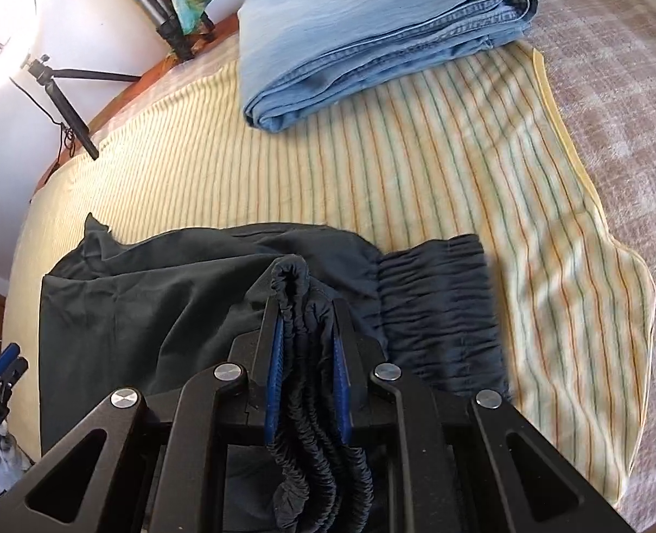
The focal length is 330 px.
> Along the camera's optical axis, how much farther is the spot at pixel 67,354 than the bunched waistband at 306,368? Report lengths in centimeters.
approx. 16.6 centimeters
> Measure how far the spot at pixel 578,184 and the bunched waistband at 306,368 are from each other. Report lengths in centimeters.
approx. 17.1 centimeters
> How much larger is the depth of the spot at pixel 81,359 than that of the spot at pixel 578,184? Report lengths in centimeters.
approx. 11.4 centimeters
